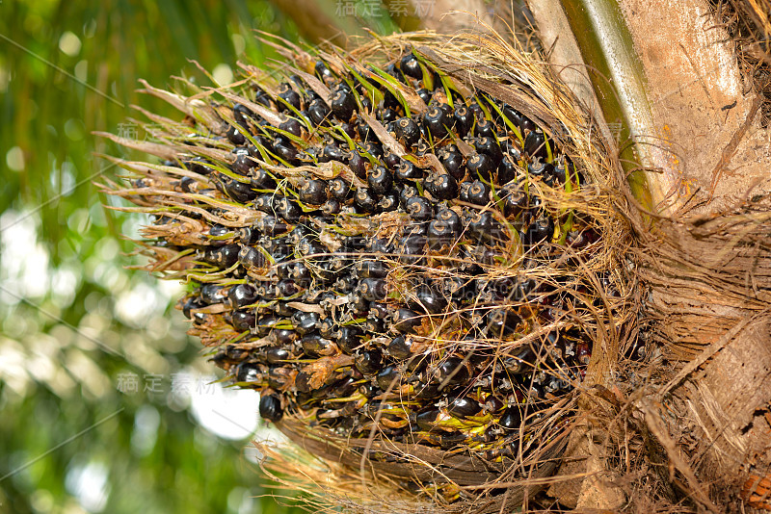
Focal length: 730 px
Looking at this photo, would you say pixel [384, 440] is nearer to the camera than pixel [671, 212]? No
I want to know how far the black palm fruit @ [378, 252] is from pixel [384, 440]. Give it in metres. 0.162 meters
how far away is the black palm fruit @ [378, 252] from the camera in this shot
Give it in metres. 0.524 meters
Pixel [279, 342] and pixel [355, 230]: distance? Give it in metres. 0.122 meters
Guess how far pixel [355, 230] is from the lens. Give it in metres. 0.549 meters
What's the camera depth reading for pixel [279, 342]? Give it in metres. 0.602 meters
